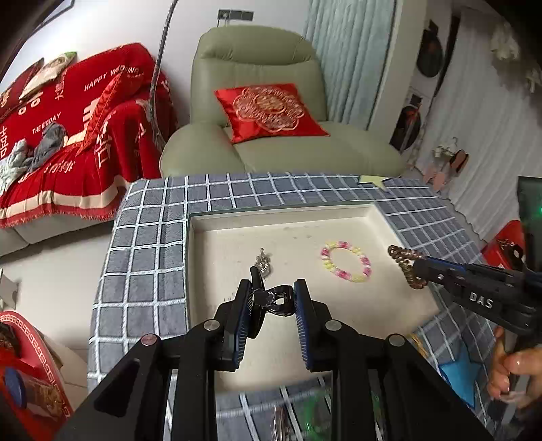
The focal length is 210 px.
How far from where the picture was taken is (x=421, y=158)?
6.165ft

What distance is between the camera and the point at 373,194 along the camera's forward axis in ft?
1.337

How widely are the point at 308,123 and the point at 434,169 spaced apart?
5.891 ft

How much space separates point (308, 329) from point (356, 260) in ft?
0.743

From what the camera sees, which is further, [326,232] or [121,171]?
[121,171]

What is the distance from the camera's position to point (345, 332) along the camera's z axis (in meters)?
0.068

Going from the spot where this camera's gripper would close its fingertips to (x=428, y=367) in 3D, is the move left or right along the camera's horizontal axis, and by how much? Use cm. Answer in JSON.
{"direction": "right", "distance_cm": 5.1}

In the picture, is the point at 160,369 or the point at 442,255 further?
the point at 442,255

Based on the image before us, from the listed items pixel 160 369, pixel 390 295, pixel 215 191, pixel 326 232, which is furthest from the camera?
pixel 215 191

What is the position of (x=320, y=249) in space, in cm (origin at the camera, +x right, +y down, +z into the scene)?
(6.4, 2.4, 27.9)

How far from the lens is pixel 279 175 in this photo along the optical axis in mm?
400

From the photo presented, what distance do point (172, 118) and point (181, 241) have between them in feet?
4.132

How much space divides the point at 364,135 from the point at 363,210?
0.749 meters

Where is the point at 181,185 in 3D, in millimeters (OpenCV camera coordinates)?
(-165, -84, 344)

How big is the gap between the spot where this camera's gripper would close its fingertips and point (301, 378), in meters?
0.117

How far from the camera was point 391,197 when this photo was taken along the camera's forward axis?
41.3 cm

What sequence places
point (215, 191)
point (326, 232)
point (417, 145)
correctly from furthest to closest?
point (417, 145) > point (215, 191) > point (326, 232)

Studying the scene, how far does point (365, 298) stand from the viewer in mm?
233

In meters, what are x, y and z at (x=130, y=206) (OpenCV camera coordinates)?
(-0.239, -0.043, 0.290)

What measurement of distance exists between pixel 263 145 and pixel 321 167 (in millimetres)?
224

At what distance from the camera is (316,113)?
108.3 cm

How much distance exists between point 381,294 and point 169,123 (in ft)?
4.465

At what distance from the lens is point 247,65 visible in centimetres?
84.3

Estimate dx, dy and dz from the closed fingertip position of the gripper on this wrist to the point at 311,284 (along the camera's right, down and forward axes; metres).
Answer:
(0.045, 0.027, 0.109)

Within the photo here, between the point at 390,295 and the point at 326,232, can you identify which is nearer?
the point at 390,295

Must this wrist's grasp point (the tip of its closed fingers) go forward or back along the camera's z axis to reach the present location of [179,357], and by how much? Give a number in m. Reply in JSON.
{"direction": "back", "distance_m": 0.070}

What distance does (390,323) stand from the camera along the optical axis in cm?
21.2
